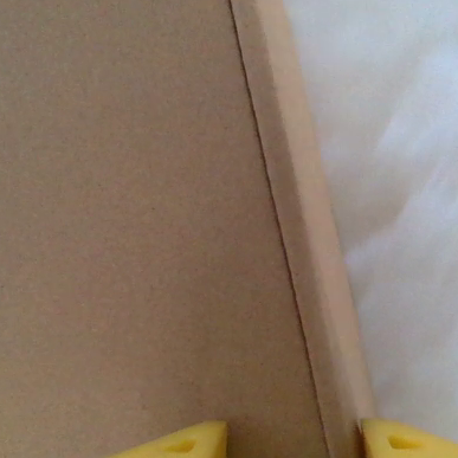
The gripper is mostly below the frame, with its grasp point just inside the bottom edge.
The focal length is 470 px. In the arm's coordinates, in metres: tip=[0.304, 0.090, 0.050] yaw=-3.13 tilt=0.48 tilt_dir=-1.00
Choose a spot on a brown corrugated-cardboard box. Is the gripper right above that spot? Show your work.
Brown corrugated-cardboard box: pixel (126, 276)
Spot straight below the gripper: (286, 444)
Gap right in the picture ≈ -0.031 m
Gap up in the picture ≈ 0.033 m
Picture right, in the arm's axes = (cos(yaw), sin(yaw)) = (cos(-3.13), sin(-3.13)) = (-1.000, -0.012)
Picture up, in the arm's axes = (-sin(yaw), cos(yaw)) = (0.012, -1.000)
Move = gap right · picture right + gap up · picture up = -0.031 · (-1.000, -0.012) + 0.033 · (0.012, -1.000) = (0.031, -0.033) m
Target = tip + move = (0.304, 0.090) + (0.031, -0.033) = (0.335, 0.057) m
Length of the move = √(0.031² + (-0.033)²) = 0.045 m
Lined up (within 0.02 m)? 0.045 ≥ 0.02, so no
